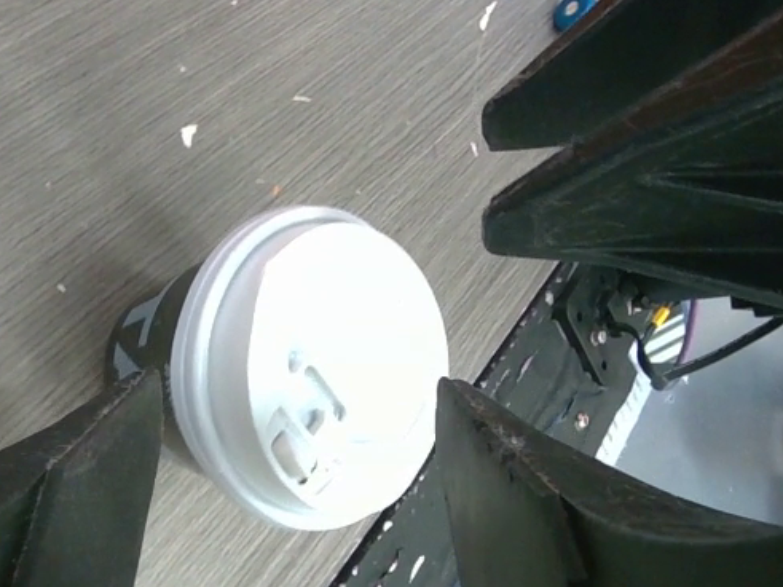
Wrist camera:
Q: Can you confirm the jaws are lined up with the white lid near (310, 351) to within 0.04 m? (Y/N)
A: Y.
